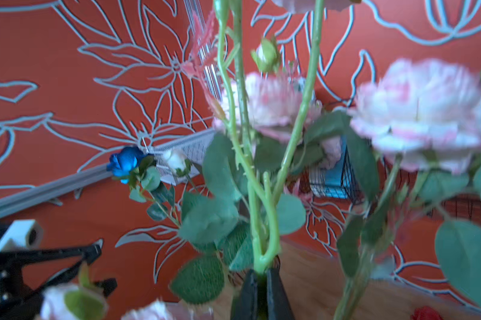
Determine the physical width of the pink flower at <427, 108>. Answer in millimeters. 61 millimeters.
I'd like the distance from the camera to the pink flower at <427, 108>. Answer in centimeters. 10.1 centimeters.
